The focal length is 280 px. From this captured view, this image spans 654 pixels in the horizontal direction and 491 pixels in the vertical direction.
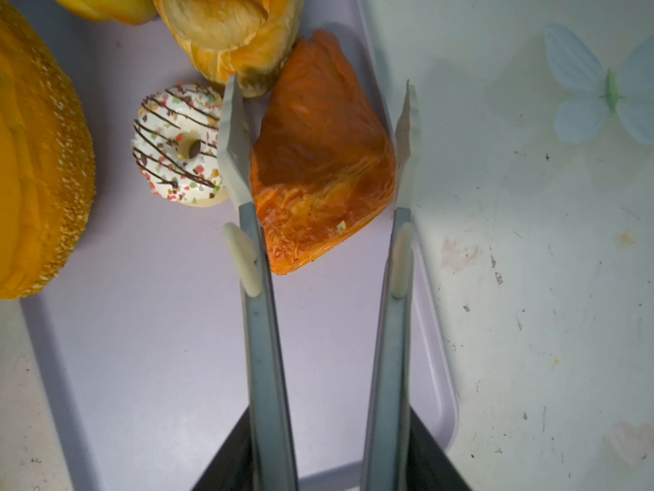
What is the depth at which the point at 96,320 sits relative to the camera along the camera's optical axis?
0.627 ft

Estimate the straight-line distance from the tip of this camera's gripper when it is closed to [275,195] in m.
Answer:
0.11

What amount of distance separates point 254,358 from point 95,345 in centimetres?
19.0

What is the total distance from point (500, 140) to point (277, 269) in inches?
7.30

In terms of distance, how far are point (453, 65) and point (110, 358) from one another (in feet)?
1.04

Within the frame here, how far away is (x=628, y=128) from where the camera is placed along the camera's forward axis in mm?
212

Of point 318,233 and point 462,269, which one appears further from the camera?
point 462,269

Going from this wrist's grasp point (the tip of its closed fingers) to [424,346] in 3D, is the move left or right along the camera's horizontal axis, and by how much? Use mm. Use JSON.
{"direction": "right", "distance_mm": 74}

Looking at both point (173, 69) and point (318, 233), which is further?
point (173, 69)

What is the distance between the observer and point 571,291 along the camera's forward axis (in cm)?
21.1

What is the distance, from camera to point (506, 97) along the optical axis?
0.687 ft

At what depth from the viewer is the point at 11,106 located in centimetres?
13.3

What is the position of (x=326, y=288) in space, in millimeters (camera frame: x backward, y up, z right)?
(-198, -29, 0)

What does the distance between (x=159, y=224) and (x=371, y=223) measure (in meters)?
0.15

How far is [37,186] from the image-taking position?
0.459 ft

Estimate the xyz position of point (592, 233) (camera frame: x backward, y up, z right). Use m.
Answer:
(-0.212, 0.009, 0.201)

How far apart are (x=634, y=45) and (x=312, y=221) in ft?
0.90

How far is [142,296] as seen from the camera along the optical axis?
19.2 cm

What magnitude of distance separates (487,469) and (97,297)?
0.31 metres

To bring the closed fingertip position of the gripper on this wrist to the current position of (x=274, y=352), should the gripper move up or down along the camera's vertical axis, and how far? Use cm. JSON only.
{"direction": "up", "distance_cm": 2.7}

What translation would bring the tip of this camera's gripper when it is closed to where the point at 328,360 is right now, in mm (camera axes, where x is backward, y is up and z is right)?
(-105, -24, 3)

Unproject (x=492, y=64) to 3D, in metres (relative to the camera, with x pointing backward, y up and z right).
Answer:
(-0.209, 0.124, 0.121)

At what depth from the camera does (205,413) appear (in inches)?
7.62

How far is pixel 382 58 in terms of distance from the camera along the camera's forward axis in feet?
0.68
